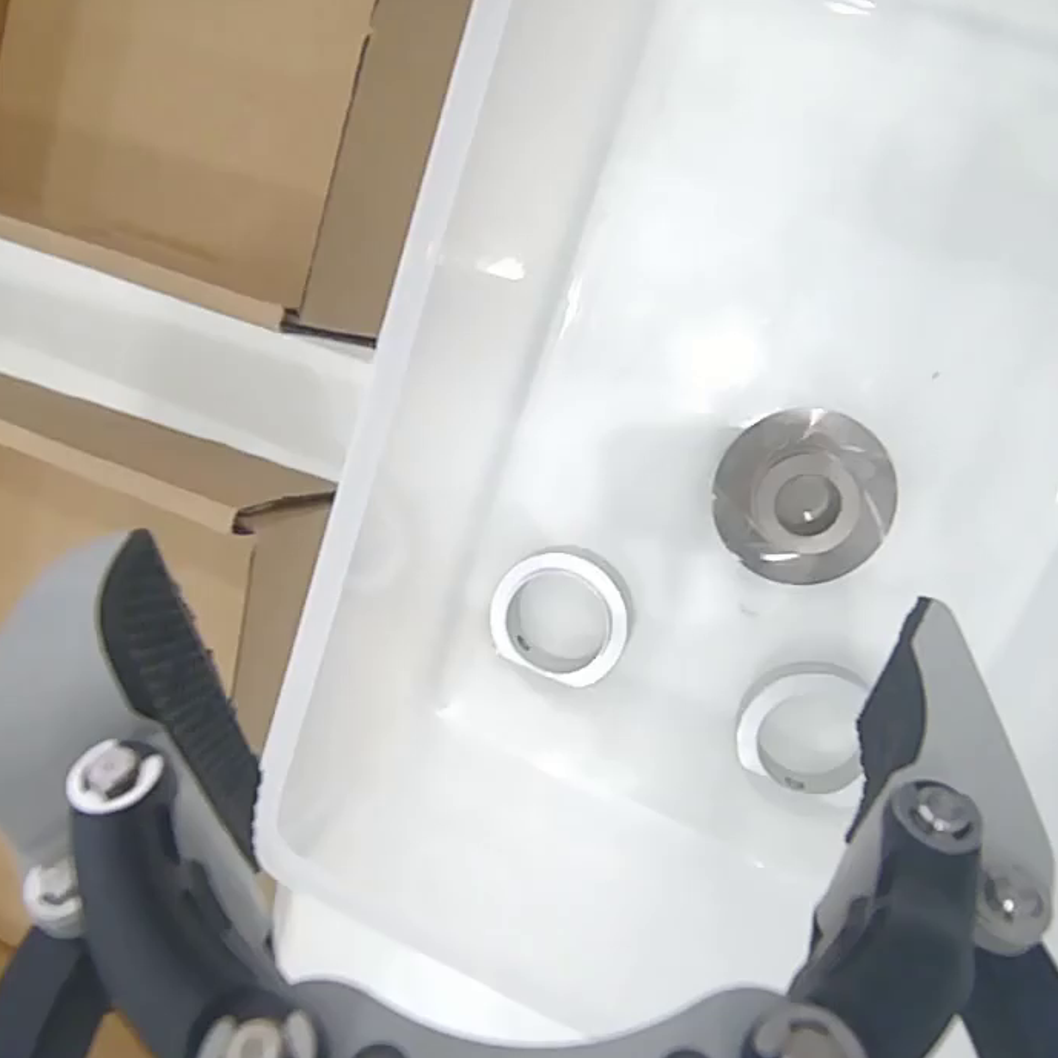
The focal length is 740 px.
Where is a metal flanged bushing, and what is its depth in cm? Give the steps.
Position in the image: (806, 490)
Endpoints: (713, 496), (895, 496)
Apparent span = 895 - 713 = 182 px
Real span: about 5.5 cm
Distance = focal length * real span / apparent span = 740 * 5.5 / 182 = 22.4 cm
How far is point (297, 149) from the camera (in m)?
0.257
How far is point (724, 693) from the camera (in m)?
0.259
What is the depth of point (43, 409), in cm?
26.8
